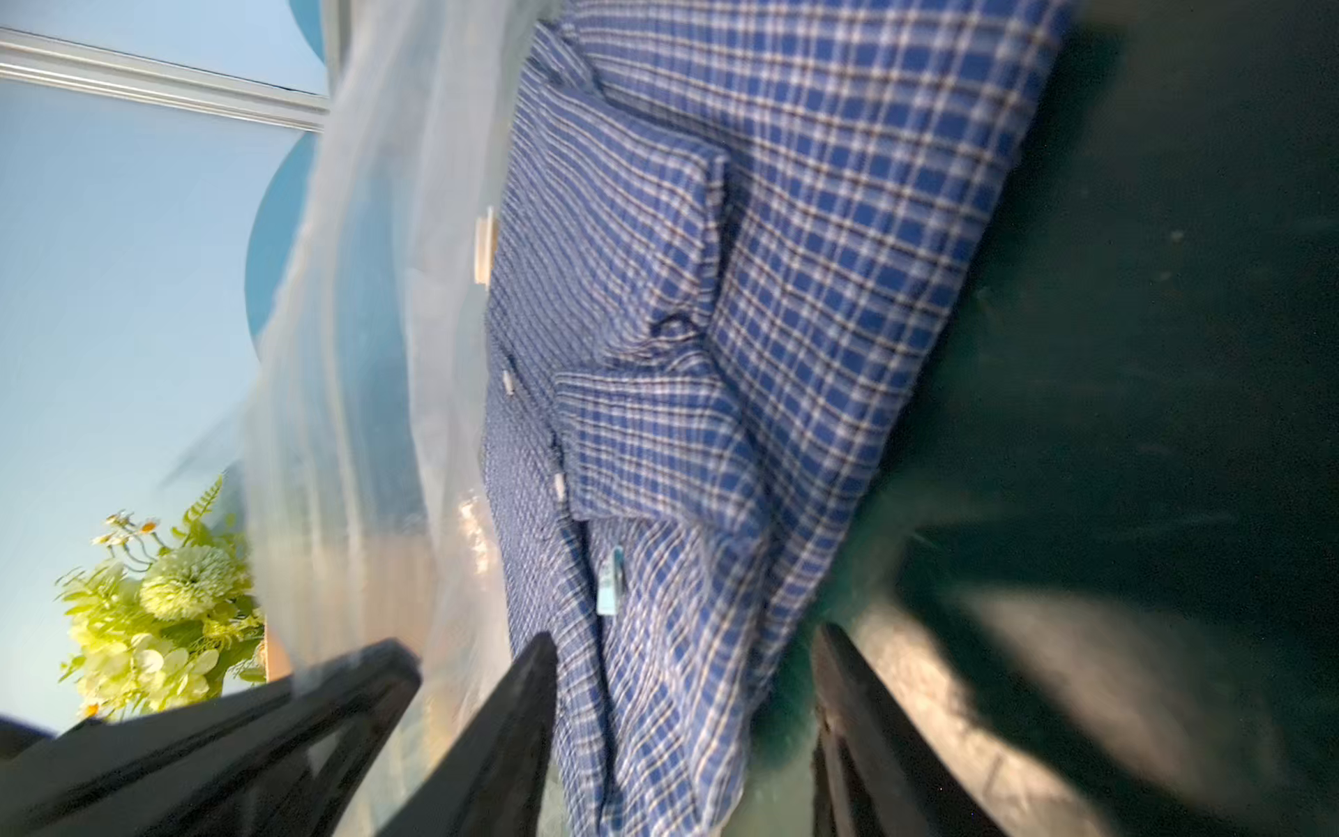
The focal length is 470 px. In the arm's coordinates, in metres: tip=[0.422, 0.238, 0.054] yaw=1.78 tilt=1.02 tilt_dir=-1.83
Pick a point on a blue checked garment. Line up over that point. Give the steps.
Blue checked garment: pixel (764, 158)
Going straight down, the gripper lands at: (733, 644)
Gap right in the picture ≈ 0.001 m
Gap up in the picture ≈ 0.100 m
Picture right, in the arm's axes = (cos(yaw), sin(yaw)) = (cos(1.78), sin(1.78)) = (-0.208, 0.978)
Picture up, in the arm's axes = (-sin(yaw), cos(yaw)) = (-0.978, -0.208)
Move = gap right × picture right + gap up × picture up = 0.001 × (-0.208, 0.978) + 0.100 × (-0.978, -0.208) = (-0.098, -0.020) m
New position = tip + move = (0.422, 0.238) + (-0.098, -0.020) = (0.324, 0.218) m
Length of the move = √((-0.098)² + (-0.020)²) = 0.100 m
Lined up before moving (within 0.02 m)? 0.100 ≥ 0.02, so no
